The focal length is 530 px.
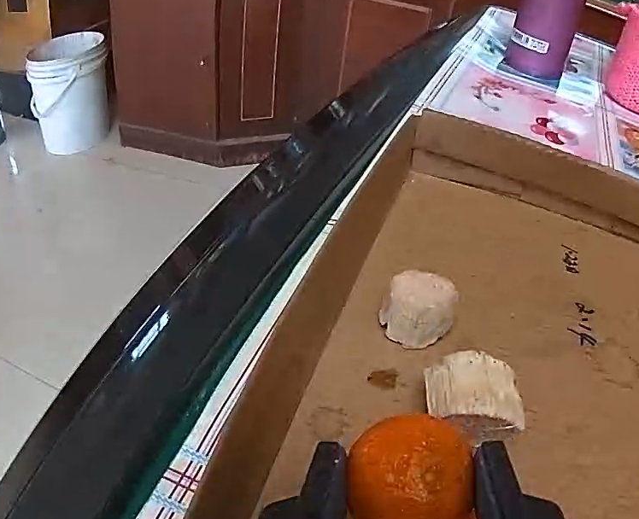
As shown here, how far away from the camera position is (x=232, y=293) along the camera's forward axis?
0.23 meters

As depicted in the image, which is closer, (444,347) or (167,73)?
(444,347)

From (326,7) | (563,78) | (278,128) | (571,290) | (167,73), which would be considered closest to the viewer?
(571,290)

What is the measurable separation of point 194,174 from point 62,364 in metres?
0.76

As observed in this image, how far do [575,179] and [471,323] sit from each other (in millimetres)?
125

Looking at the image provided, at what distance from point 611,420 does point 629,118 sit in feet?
1.24

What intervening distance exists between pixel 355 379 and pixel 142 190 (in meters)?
1.51

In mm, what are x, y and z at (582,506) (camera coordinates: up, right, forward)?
(-85, 89, 149)

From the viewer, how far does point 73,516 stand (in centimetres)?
14.5

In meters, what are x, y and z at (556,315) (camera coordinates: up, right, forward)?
(-0.024, 0.107, 0.220)

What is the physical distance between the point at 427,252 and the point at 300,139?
0.14 meters

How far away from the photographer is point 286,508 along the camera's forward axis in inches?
3.55

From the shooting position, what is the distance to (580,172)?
0.884ft

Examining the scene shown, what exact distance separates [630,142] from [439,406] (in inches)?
14.12

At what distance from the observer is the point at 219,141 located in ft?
5.29

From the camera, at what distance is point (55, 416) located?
0.18m

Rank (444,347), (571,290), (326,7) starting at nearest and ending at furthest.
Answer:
(444,347), (571,290), (326,7)

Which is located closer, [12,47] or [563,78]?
[563,78]

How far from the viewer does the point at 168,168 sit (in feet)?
5.44

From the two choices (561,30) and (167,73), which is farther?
(167,73)

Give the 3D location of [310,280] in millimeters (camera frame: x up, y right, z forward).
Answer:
(-7, -3, 181)

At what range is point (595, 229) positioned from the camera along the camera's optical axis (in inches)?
10.95

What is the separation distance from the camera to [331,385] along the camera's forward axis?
0.615 feet
